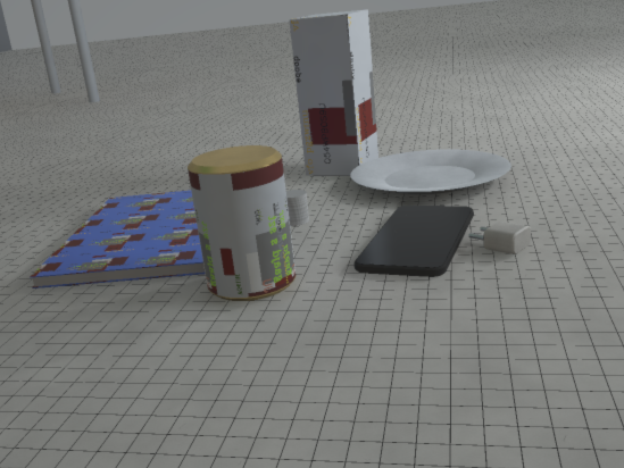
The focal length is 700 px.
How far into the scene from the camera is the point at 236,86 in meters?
1.83

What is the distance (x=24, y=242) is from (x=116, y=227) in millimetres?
110

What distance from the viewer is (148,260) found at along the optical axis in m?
0.63

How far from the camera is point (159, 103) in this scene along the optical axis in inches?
65.92

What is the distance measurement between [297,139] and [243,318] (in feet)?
2.08

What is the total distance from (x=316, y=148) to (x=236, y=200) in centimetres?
37.2

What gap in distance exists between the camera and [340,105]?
33.20 inches

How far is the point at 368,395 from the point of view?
40.7 cm

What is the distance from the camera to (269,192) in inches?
20.77

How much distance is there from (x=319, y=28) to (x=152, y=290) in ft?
1.30

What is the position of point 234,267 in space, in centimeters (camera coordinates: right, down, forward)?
(-6.0, 2.6, 53.7)

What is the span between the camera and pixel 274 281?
0.55 m

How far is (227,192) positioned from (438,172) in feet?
1.26

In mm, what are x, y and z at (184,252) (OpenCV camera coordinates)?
(-116, 17, 636)

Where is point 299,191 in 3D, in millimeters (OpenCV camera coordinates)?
(-13, -44, 720)

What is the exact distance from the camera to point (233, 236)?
0.53m

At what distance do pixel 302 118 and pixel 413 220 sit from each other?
0.27 meters

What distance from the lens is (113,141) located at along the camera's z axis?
4.163ft
